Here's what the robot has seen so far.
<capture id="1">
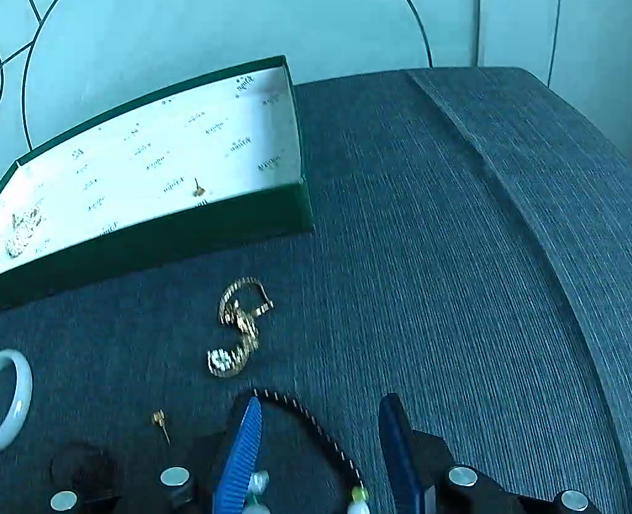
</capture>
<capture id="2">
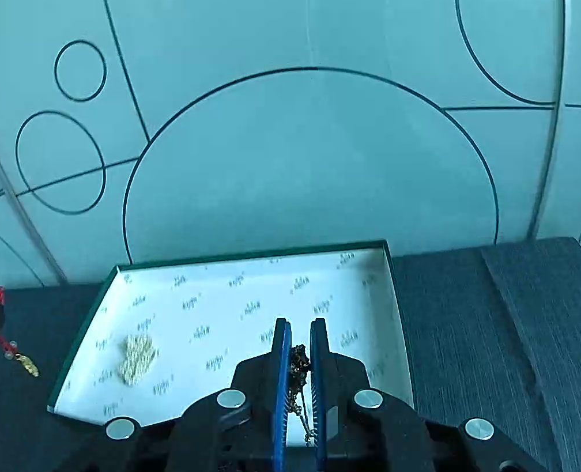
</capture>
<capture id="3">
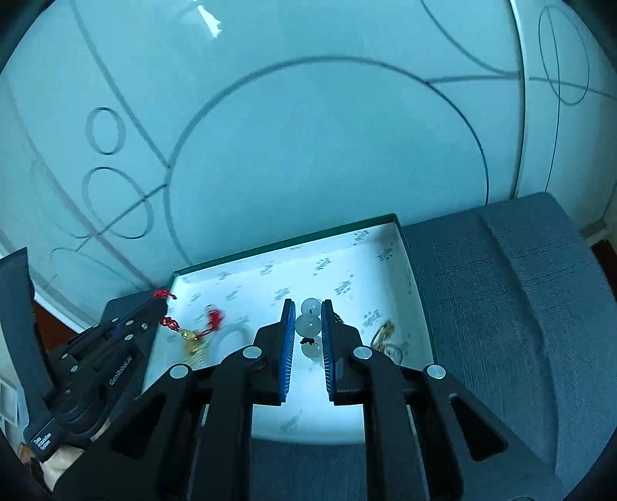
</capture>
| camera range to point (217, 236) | 33.6 cm |
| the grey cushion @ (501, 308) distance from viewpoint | 16.3 cm |
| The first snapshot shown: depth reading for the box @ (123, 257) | 20.5 cm |
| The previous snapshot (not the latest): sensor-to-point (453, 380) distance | 26.0 cm |
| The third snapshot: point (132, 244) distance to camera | 34.8 cm |
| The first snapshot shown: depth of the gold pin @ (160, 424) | 14.8 cm |
